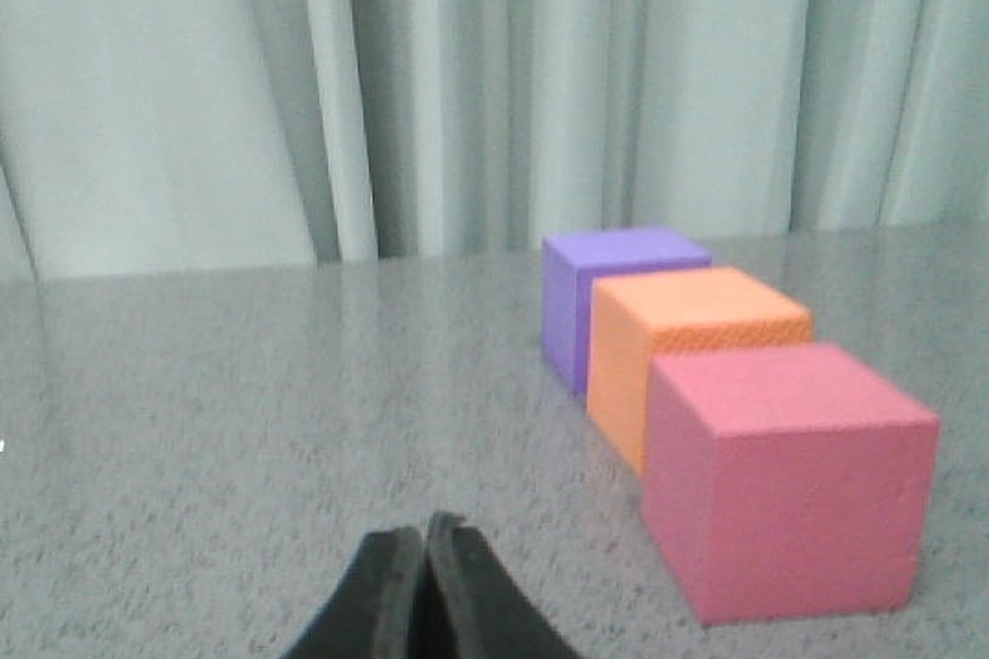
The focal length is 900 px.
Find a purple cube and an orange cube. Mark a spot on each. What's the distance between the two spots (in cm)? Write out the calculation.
Purple cube: pixel (575, 259), depth ≈ 40.2 cm
Orange cube: pixel (705, 309), depth ≈ 32.6 cm
Difference across the image ≈ 4.4 cm
Depth difference = 40.2 - 32.6 = 7.6 cm
Distance = √(difference across the image² + depth difference²) = √(4.4² + 7.6²) = 8.8 cm
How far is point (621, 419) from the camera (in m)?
0.351
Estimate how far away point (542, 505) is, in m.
0.321
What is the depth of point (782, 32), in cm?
62.0
